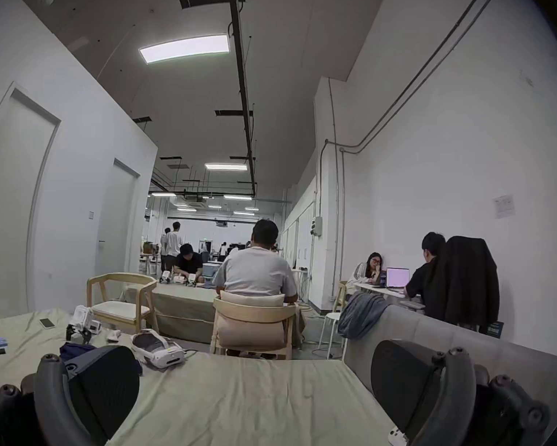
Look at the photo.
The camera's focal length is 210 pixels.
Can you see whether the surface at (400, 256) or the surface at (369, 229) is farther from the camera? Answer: surface at (369, 229)
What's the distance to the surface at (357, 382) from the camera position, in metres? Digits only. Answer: 0.69
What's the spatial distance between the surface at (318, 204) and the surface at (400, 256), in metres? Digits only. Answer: 2.33
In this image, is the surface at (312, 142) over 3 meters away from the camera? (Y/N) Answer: Y
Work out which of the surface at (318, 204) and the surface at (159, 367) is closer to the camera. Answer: surface at (159, 367)
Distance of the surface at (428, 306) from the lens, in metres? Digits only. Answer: 1.03
